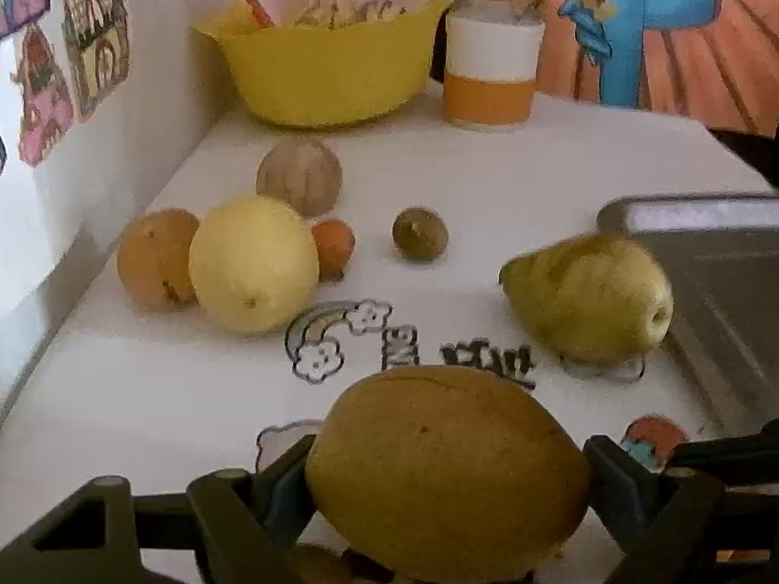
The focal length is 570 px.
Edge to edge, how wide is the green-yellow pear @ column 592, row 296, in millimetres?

61 millimetres

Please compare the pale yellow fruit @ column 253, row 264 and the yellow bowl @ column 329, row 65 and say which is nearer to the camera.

The pale yellow fruit

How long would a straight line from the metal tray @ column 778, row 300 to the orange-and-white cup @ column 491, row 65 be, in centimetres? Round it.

28 centimetres

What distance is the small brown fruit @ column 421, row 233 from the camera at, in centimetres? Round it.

27 centimetres

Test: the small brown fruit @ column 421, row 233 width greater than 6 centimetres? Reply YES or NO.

NO

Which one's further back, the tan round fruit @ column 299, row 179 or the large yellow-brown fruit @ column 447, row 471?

The tan round fruit

